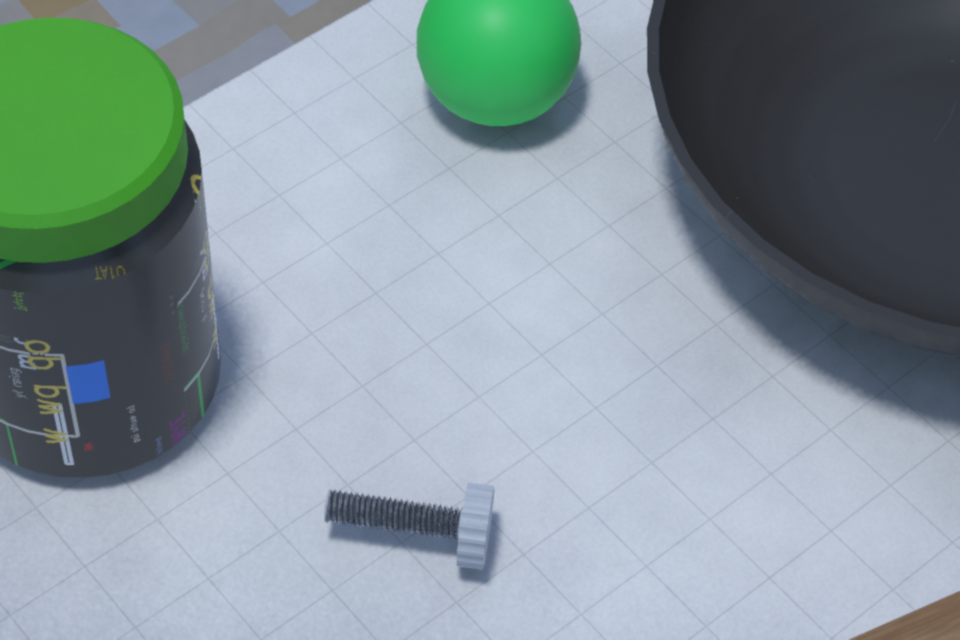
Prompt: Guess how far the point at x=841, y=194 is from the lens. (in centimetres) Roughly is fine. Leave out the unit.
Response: 58

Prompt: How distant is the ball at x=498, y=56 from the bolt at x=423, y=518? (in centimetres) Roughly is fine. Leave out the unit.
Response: 12

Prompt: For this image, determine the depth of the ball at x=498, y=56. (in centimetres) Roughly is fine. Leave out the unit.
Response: 56

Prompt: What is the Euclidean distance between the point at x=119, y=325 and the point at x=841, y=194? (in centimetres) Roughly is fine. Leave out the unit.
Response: 20

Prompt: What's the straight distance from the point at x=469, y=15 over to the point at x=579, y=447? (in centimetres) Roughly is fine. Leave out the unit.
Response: 11

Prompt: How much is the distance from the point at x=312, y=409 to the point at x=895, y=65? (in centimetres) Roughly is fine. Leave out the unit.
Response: 19

